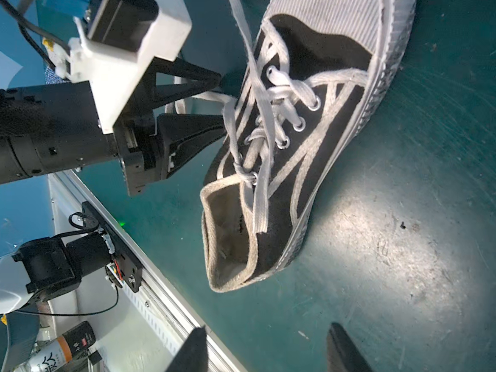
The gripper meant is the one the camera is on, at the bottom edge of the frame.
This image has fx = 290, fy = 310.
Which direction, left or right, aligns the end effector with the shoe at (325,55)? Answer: The answer is right.
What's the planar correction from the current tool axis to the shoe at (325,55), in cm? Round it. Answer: Shift 4 cm to the right and 7 cm up.
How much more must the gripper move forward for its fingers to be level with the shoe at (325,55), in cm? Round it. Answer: About 12 cm, forward only.
